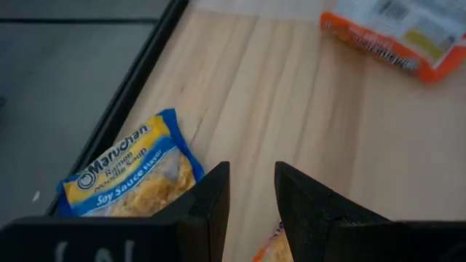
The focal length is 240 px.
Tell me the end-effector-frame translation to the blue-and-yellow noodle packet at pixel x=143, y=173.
10.3 cm to the left / 6.4 cm down / 11.2 cm forward.

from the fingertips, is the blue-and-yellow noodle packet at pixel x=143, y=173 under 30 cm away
Yep.

